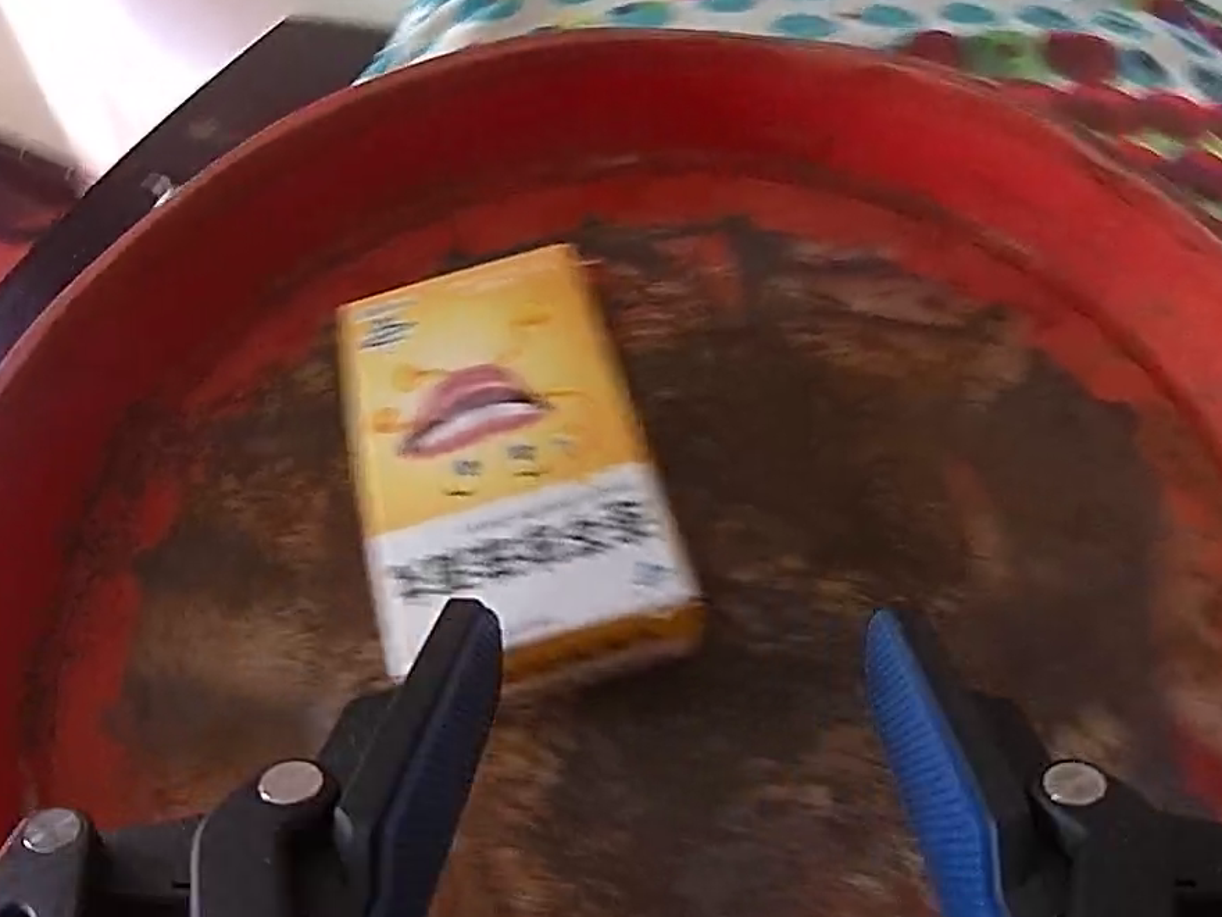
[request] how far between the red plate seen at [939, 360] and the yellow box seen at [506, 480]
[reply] Approximately 109 mm.
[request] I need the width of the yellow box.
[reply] That'd be about 52 mm.
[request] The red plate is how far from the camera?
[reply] Somewhere near 199 mm.
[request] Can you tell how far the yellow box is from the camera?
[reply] Approximately 147 mm.
